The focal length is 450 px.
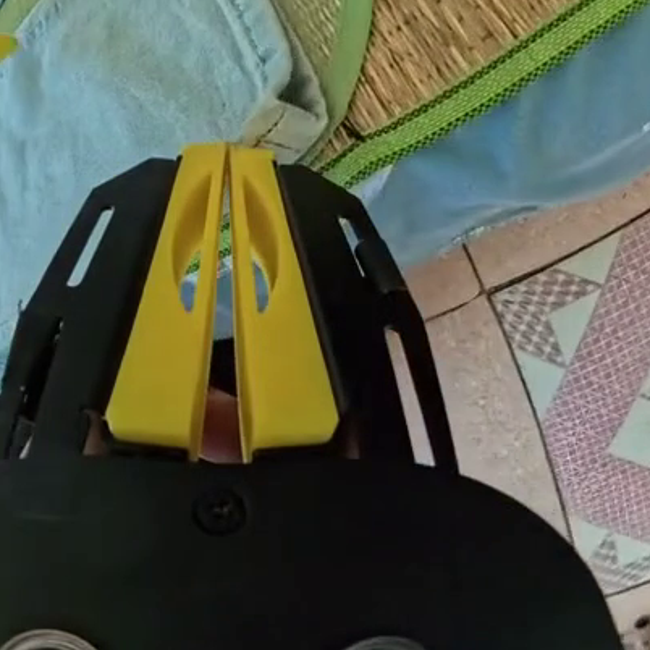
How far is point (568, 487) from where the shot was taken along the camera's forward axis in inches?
27.93

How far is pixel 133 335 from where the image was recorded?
0.233 feet

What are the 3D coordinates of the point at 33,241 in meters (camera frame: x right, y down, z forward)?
(-0.195, -0.045, 0.261)

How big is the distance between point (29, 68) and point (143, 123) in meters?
0.140

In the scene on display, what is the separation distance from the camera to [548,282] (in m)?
0.646

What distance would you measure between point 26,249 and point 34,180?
0.050 m

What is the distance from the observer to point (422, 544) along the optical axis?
0.057 metres

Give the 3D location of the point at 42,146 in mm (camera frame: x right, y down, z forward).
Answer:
(-185, -108, 241)

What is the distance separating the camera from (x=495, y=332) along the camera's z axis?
701 mm

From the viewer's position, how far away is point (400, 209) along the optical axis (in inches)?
7.85

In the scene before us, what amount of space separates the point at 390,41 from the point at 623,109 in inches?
4.08

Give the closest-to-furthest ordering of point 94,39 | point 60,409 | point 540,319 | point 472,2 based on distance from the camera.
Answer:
point 60,409 < point 472,2 < point 94,39 < point 540,319

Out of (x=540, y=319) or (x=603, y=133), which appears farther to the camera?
(x=540, y=319)

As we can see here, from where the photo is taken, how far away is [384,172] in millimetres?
168

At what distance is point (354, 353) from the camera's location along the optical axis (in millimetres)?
78

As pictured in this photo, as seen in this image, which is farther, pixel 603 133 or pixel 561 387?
pixel 561 387

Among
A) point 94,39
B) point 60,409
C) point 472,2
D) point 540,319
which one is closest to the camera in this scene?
point 60,409

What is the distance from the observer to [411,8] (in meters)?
0.143

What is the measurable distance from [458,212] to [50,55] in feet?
0.899

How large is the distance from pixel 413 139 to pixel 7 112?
0.301 metres

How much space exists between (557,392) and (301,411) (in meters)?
0.718

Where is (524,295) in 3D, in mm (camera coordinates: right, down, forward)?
(298, -28, 667)

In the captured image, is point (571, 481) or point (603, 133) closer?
point (603, 133)
